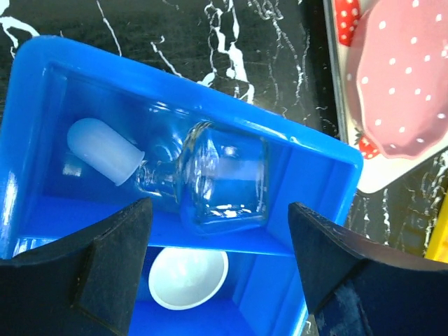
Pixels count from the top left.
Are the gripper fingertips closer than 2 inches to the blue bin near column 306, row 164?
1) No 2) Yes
1
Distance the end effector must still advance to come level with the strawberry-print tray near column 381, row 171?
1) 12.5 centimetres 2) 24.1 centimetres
1
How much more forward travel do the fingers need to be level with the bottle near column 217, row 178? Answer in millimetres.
18 millimetres
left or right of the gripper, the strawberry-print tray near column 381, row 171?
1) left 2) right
2
